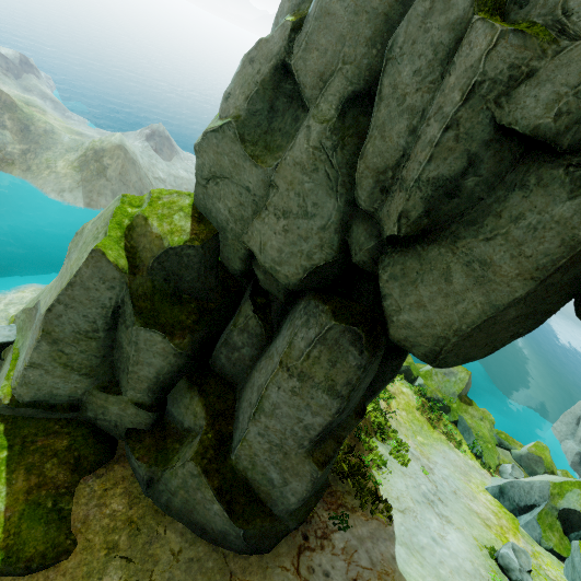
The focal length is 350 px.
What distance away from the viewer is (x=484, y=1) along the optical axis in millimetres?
4006

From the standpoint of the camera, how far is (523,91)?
382 cm

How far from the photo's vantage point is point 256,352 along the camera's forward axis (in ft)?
31.1

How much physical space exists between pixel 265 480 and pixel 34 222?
35327 millimetres

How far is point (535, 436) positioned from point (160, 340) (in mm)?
45770

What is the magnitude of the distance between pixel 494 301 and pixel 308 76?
15.6 feet

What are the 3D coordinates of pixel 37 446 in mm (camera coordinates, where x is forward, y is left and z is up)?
(9054, 6387, -3931)

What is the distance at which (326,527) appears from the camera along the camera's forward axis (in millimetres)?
10295

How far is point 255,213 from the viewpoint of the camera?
7.93 m

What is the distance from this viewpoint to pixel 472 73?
12.8ft

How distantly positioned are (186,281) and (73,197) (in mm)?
33913

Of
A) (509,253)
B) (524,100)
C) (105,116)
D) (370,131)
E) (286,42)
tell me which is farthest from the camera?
(105,116)

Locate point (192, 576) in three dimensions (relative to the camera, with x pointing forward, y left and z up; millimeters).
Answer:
(8609, 2334, -6765)

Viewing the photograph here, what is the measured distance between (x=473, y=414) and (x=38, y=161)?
45.9 meters

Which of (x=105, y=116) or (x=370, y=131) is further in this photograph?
(x=105, y=116)

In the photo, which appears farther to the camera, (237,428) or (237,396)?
(237,396)

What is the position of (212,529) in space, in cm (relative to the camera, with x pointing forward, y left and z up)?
(908, 195, -599)

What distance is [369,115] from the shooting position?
19.2ft

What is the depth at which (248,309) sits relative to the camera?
9.43m

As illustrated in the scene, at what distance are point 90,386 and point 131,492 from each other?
3.00m

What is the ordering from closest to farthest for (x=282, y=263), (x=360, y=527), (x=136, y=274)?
(x=282, y=263), (x=136, y=274), (x=360, y=527)

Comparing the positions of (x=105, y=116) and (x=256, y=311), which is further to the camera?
(x=105, y=116)

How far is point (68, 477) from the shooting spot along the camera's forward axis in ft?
29.6
